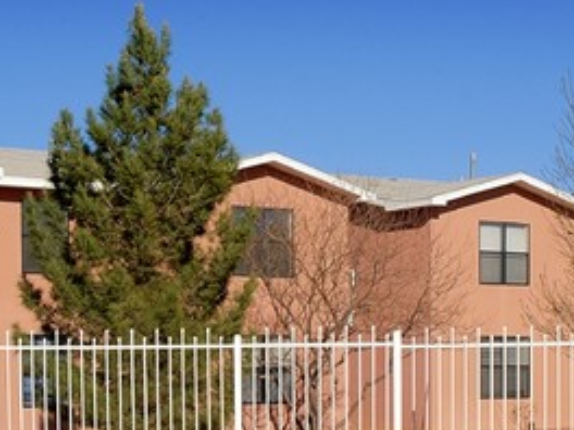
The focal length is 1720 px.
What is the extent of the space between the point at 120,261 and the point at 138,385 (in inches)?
78.0

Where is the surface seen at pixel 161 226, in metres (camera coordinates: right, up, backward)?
(-1.71, -0.16, -23.48)

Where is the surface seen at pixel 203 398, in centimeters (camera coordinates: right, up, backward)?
(-109, -239, -2235)

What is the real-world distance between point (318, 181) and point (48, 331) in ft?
21.0

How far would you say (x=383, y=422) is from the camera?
30.5 metres

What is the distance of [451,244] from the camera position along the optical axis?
31.8m

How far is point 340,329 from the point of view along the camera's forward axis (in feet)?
94.6

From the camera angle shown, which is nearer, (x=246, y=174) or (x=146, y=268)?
(x=146, y=268)

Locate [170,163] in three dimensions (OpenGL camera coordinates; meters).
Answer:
(-1.60, 0.70, -23.58)

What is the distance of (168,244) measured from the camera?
23.5 meters

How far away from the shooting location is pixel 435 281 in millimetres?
31385

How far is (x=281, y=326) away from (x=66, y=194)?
6016 millimetres

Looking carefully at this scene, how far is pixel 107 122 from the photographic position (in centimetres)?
2348

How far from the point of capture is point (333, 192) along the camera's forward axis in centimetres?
3001

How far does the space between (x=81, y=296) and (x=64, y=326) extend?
1432 millimetres

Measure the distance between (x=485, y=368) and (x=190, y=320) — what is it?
9965mm

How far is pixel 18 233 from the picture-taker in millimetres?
27994

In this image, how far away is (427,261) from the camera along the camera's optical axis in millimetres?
31476

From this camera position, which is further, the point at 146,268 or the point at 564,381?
the point at 564,381

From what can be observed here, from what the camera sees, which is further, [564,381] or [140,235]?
[564,381]

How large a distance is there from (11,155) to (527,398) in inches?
407
